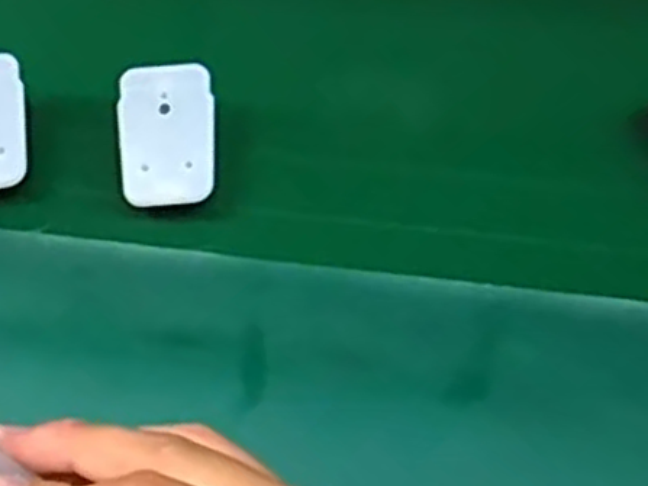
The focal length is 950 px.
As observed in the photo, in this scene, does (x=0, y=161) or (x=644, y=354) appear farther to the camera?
(x=0, y=161)

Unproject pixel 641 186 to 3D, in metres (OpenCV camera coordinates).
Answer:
(0.154, -0.027, 0.462)

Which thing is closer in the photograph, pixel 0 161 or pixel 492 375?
pixel 492 375

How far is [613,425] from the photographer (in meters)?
0.38

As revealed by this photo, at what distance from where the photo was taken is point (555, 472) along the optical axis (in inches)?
14.87

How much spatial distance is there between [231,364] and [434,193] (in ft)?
0.45

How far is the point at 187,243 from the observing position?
0.45 m

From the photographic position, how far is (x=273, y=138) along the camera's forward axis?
0.49m

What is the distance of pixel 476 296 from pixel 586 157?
106 mm

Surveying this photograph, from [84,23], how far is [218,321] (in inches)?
8.41

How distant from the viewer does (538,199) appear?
468mm

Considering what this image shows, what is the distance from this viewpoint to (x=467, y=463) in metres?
0.38

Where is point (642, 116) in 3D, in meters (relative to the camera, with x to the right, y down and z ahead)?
(0.159, -0.063, 0.476)

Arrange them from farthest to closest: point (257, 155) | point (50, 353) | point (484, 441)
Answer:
point (257, 155)
point (50, 353)
point (484, 441)

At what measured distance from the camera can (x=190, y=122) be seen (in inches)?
17.76

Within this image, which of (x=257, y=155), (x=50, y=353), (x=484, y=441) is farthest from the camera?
(x=257, y=155)

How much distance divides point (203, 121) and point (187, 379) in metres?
0.12

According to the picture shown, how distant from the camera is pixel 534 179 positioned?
473mm

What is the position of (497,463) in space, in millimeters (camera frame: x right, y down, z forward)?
(69, 88, 380)

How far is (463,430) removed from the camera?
387 mm

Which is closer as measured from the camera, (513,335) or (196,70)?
(513,335)

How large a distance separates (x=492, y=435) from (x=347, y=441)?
59 millimetres

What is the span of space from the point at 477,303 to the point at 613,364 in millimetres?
63
